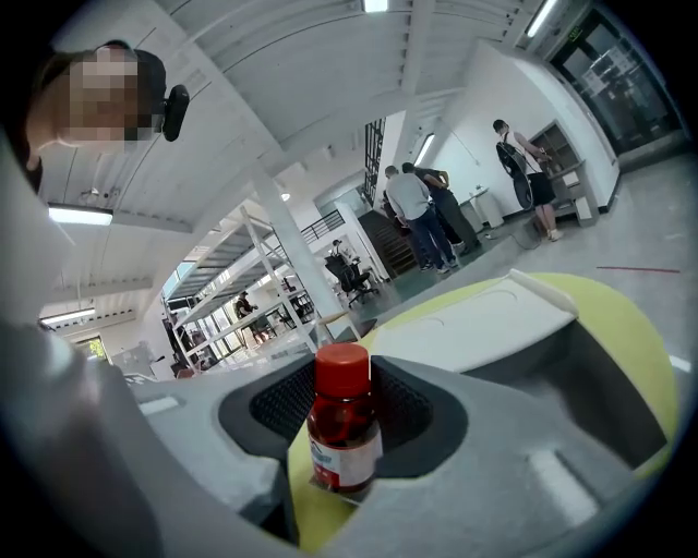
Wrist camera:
The actual distance between the spot at pixel (449,259) and the box located at (491,327) is close to 7.8 ft.
Depth-wise, of the box located at (491,327) and the spot at pixel (449,259), the nearer is the box located at (491,327).
The camera sees the spot at pixel (206,214) at a depth of 6.6 ft.
The distance from the camera to the spot at pixel (491,194) is 7.7 ft.
The spot at pixel (491,259) lies at a distance from the spot at pixel (362,310) of about 6.5 ft.
The distance between the lens and the spot at pixel (362,310) is 8.4 ft.
